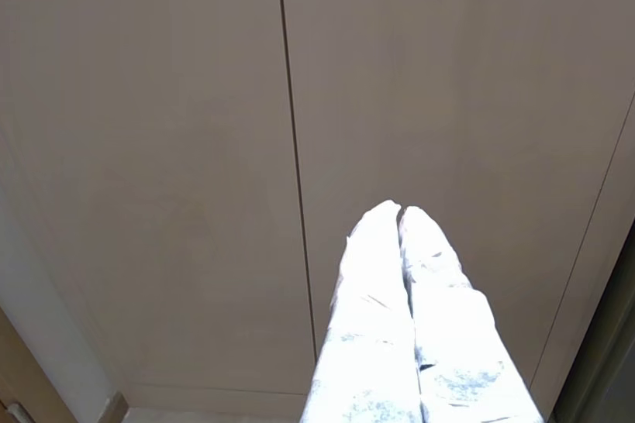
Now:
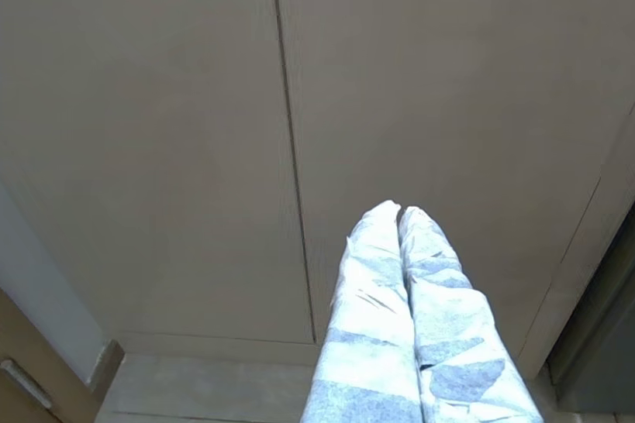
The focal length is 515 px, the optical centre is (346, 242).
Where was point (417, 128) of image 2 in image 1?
[415, 172]
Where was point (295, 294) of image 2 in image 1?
[300, 341]
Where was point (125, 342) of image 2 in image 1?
[130, 395]
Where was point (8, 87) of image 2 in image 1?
[40, 139]
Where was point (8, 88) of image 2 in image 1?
[41, 140]
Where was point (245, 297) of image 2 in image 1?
[251, 345]
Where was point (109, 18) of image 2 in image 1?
[137, 75]
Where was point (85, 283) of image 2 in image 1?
[95, 332]
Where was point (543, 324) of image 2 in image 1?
[547, 371]
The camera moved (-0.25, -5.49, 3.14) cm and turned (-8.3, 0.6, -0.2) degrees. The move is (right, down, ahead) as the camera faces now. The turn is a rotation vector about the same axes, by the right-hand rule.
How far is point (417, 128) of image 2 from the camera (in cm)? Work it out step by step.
In image 1: (415, 172)
Lens distortion: small
Without the rotation = (415, 172) rotated by (8.3, -0.6, 0.2) degrees = (412, 94)
Shift in y = 94 - 128 = -34 px
Pixels from centre = 94 - 242 = -148 px
Depth = (focal length * move down - pixels from centre * move ahead) / shift = (515 * (-5.49) - (-148) * 3.14) / (-34) = (-2827.35 - (-464.72)) / (-34) = -2362.63 / (-34) = 69.5 cm
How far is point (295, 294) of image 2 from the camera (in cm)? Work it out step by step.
In image 1: (300, 341)
Lens distortion: small
Without the rotation = (300, 341) rotated by (8.3, -0.6, 0.2) degrees = (295, 265)
Shift in y = 265 - 294 = -29 px
Pixels from centre = 265 - 242 = 23 px
Depth = (focal length * move down - pixels from centre * move ahead) / shift = (515 * (-5.49) - 23 * 3.14) / (-29) = (-2827.35 - 72.22) / (-29) = -2899.57 / (-29) = 100.0 cm
